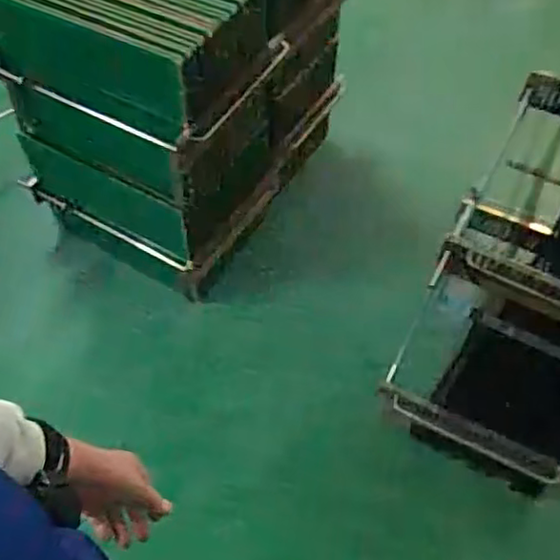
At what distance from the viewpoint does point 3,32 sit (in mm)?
1305

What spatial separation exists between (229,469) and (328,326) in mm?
472

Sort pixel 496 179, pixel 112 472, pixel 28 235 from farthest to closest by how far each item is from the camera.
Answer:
1. pixel 28 235
2. pixel 496 179
3. pixel 112 472

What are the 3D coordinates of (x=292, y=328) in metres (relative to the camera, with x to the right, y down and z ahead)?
(0.035, 0.138, 1.879)

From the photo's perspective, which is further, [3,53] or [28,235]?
[28,235]

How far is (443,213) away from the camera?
2.23 meters

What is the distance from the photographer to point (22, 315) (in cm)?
199.5

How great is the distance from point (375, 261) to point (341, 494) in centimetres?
63.2

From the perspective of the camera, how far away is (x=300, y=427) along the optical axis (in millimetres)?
1819

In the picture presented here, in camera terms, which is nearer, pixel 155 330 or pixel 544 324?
pixel 544 324

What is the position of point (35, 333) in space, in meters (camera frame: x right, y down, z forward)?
(-0.751, 0.164, 1.996)

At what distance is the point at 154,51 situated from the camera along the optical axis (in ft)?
4.01

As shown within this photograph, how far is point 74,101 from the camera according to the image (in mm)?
1364

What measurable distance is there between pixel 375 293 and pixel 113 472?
1.20 metres

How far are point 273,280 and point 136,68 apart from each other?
0.83m

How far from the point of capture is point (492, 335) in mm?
1383

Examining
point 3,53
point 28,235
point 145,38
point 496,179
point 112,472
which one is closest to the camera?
point 112,472

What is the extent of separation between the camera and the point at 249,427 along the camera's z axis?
1840 millimetres

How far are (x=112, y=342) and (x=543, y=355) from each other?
1208 millimetres

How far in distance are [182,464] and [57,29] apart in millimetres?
1175

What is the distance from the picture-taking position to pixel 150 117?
1307mm

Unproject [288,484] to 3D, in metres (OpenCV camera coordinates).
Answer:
(0.022, 0.535, 1.761)

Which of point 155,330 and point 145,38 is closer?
point 145,38
